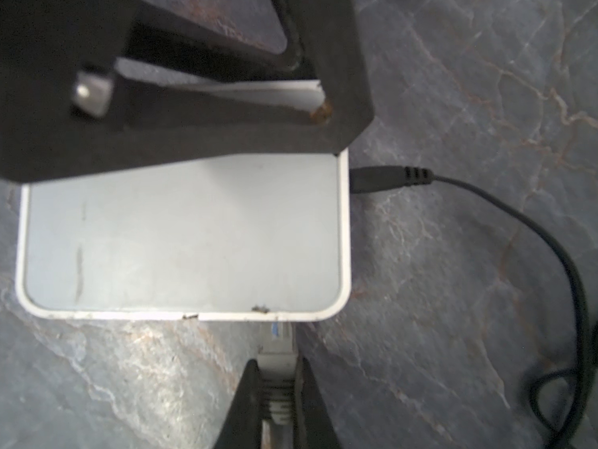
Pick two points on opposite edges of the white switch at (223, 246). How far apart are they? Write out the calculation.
Real span: about 10.3 cm
Opposite edges: (18, 252), (349, 243)
Span in the image = sqrt((349 - 18)^2 + (252 - 243)^2) = 331 px
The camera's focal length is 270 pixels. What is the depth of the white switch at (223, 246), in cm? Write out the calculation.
Depth = focal length * real span / span in the image = 270 * 10.3 / 331 = 8.4 cm
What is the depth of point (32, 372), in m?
0.103
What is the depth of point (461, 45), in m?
0.108
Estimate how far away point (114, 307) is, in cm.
8.2
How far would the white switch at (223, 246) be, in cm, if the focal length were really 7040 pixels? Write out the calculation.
Depth = focal length * real span / span in the image = 7040 * 10.3 / 331 = 219.1 cm
